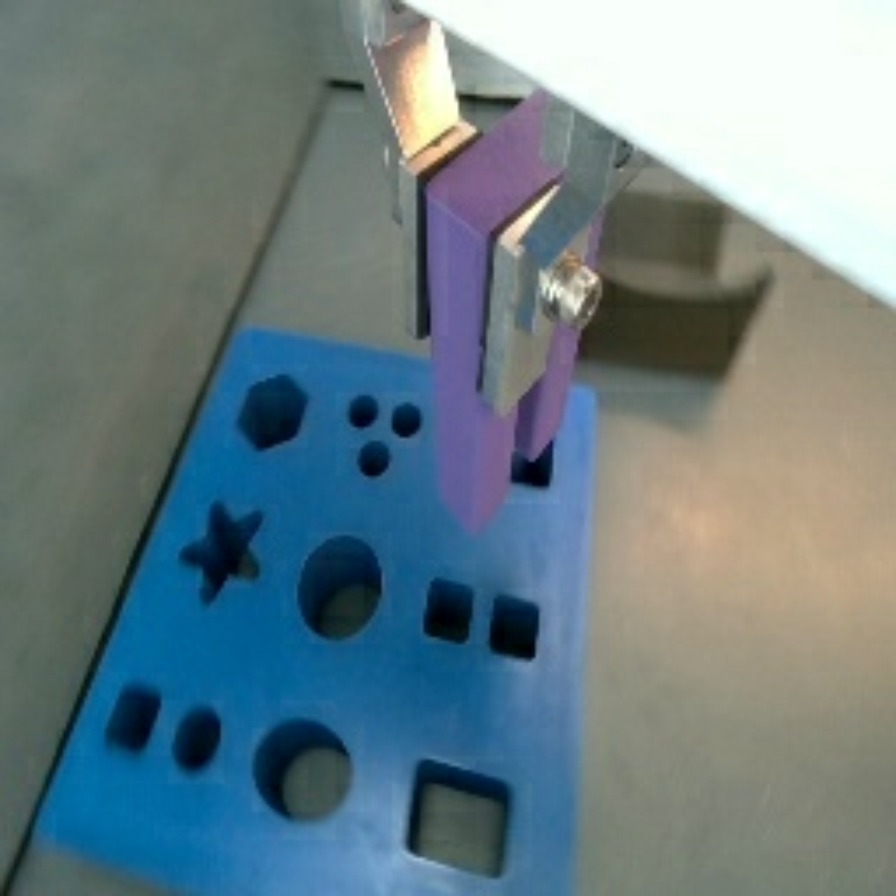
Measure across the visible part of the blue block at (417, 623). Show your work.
Real size ~ 23.2 cm
Edge pixels: (122, 606), (584, 634)
Size in the image = sqrt((584 - 122)**2 + (634 - 606)**2) = 463 px
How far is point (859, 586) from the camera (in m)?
0.320
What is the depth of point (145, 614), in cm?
27.7
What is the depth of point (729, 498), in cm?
34.6
